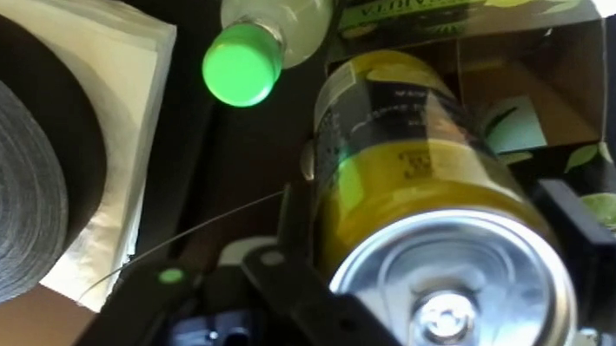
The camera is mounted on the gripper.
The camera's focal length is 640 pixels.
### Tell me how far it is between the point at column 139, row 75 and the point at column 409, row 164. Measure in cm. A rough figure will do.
20

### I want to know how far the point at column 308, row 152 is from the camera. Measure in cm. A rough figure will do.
41

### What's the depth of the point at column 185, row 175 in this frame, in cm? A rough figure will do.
40

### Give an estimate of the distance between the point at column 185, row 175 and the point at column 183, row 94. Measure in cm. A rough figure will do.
6

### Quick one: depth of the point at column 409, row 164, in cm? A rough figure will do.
15

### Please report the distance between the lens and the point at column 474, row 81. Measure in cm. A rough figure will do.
34

